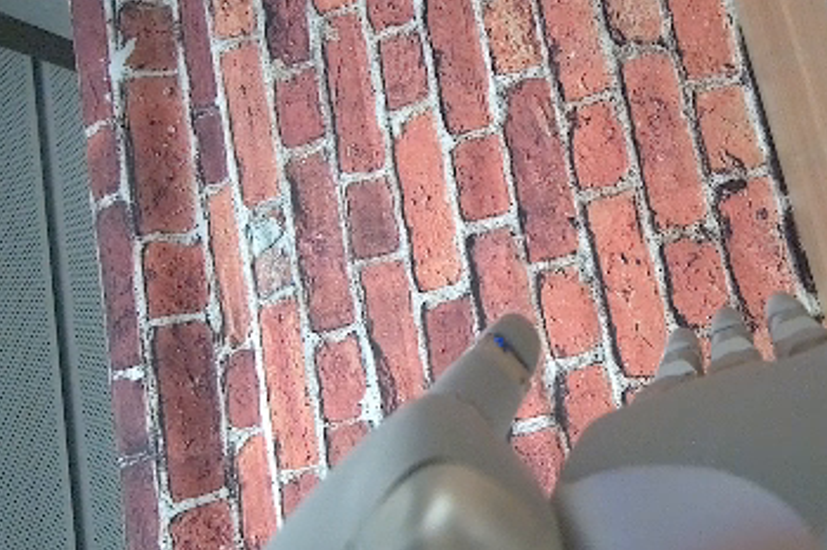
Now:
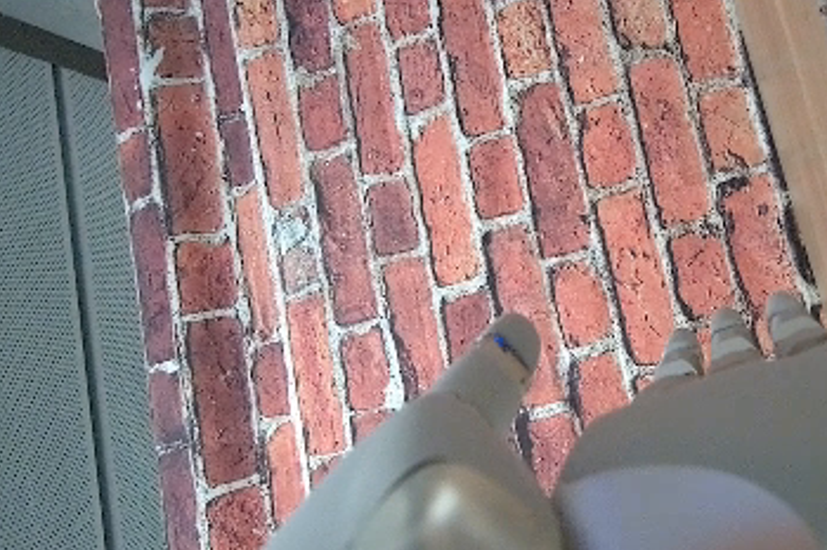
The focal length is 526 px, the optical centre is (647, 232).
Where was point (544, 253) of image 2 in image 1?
[531, 258]
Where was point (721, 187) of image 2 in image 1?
[718, 190]
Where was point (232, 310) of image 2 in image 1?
[202, 314]
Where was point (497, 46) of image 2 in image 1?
[484, 39]
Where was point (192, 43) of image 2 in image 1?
[166, 34]
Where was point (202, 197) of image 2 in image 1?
[172, 194]
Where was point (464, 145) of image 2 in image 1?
[448, 143]
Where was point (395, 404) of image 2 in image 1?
[372, 416]
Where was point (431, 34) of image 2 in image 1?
[414, 26]
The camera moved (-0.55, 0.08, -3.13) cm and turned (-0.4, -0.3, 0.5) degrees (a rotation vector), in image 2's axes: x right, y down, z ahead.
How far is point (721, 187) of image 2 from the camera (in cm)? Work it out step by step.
In image 1: (718, 190)
Lens distortion: small
With the camera's turn undone = (718, 190) rotated by (0.4, 0.3, -0.5) degrees = (720, 186)
Parallax in x = 720 − 721 = -1 px, too small to triangulate
Depth by eye ≈ 58.3 cm
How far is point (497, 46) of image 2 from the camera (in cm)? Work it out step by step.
In image 1: (484, 39)
Lens distortion: small, but non-square pixels can throw off triangulation
Depth by eye ≈ 63.1 cm
